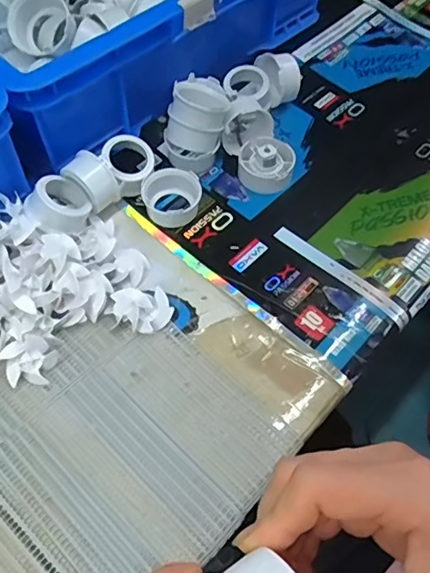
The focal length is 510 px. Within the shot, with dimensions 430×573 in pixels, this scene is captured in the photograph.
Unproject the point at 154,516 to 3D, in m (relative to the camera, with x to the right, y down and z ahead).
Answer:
(-0.041, 0.154, 0.345)

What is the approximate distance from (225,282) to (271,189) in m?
0.114

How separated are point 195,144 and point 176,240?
0.092 meters

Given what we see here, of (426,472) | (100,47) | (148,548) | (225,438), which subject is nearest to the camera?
(426,472)

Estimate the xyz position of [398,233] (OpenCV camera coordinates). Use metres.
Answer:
(0.170, -0.049, 0.468)

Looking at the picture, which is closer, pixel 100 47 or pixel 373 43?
pixel 100 47

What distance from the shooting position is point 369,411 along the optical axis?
1092mm

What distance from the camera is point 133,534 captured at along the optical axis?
1.115 ft

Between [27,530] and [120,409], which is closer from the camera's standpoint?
[27,530]

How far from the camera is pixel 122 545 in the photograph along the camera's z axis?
33.6cm

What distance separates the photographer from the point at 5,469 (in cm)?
36.0

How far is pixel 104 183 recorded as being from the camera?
44.3 centimetres

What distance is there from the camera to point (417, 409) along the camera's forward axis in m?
1.091

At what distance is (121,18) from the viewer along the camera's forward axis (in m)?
0.453

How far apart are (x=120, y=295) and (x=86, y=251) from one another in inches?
1.94

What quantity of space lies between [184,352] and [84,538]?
14.7cm

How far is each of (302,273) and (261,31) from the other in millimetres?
309

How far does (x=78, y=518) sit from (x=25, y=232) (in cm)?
22.2

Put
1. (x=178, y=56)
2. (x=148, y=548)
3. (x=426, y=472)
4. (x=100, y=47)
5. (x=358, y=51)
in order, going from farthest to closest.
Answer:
(x=358, y=51)
(x=178, y=56)
(x=100, y=47)
(x=148, y=548)
(x=426, y=472)

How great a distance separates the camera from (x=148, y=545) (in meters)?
0.336

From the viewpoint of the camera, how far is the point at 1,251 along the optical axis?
40.2 cm

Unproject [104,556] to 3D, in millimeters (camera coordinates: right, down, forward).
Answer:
(-71, 174, 332)

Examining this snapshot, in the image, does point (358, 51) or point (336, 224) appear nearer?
point (336, 224)
